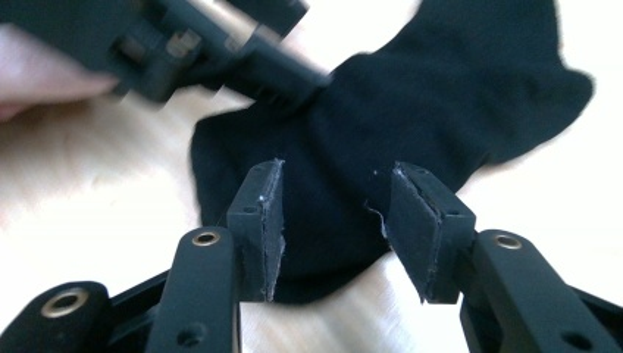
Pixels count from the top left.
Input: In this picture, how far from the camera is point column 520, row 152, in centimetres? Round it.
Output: 13 cm
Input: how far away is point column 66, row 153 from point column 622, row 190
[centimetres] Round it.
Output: 24 cm
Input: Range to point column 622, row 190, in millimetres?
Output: 130 mm
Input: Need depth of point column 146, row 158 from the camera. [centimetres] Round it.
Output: 14 cm
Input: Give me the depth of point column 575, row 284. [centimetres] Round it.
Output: 11 cm
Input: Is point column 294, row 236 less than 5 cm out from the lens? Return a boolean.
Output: false
